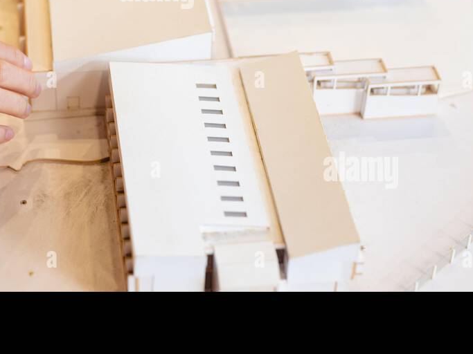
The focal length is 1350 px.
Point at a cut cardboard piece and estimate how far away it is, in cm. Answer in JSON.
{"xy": [300, 171], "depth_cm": 93.2}
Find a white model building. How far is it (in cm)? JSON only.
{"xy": [225, 178], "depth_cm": 93.3}
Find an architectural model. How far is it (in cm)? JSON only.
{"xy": [198, 70], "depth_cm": 100.3}
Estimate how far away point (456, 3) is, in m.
1.15
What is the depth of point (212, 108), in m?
0.98
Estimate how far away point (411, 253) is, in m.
0.94
